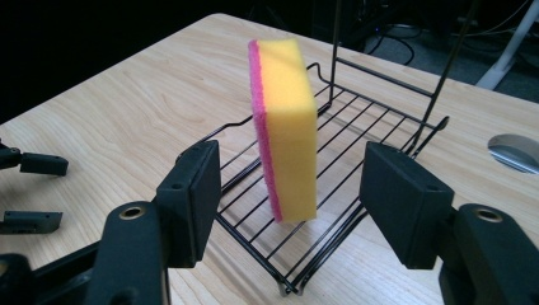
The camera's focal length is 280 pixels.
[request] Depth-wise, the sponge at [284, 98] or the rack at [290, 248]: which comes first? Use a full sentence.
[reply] Of the sponge at [284, 98] and the rack at [290, 248], the one in front from the camera's view is the sponge.
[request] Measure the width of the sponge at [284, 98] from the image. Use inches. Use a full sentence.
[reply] In reality, the sponge at [284, 98] is 1.1 in wide.
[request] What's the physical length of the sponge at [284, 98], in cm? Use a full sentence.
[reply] Taking its longest dimension, the sponge at [284, 98] measures about 12.1 cm.
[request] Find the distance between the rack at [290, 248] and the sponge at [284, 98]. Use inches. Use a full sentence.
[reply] The estimated distance from the sponge at [284, 98] to the rack at [290, 248] is 5.7 in.
